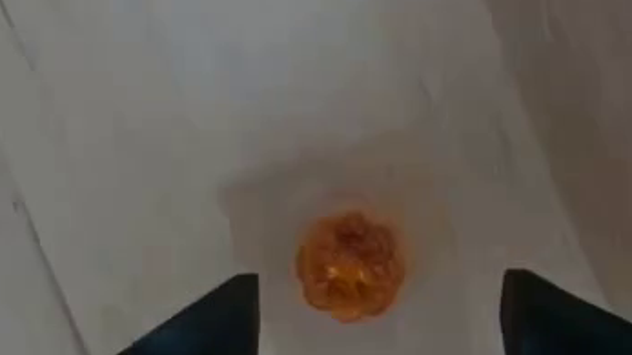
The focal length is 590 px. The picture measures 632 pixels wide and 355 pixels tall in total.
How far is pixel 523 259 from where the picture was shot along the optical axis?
0.125 m

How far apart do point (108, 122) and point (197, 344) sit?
73 millimetres

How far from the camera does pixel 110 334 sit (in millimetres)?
142

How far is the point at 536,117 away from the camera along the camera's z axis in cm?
12.0

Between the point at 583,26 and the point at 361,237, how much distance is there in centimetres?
6.1

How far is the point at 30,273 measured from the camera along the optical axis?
0.468 ft

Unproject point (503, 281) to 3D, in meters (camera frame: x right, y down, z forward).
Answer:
(0.038, 0.021, 0.119)

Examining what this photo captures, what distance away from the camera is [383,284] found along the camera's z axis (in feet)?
0.408

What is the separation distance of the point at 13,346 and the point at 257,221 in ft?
0.236

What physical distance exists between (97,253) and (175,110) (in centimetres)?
4.0

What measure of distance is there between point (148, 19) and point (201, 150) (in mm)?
30

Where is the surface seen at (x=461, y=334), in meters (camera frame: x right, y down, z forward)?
(0.032, 0.035, 0.130)

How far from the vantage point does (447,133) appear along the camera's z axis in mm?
123

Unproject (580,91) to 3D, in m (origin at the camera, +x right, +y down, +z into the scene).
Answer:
(0.053, -0.017, 0.118)

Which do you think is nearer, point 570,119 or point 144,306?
point 570,119

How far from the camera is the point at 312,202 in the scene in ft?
0.426

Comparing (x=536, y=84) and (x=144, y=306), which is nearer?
(x=536, y=84)

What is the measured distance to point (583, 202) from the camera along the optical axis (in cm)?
12.2

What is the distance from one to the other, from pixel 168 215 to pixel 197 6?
0.046m

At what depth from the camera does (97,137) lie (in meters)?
0.134
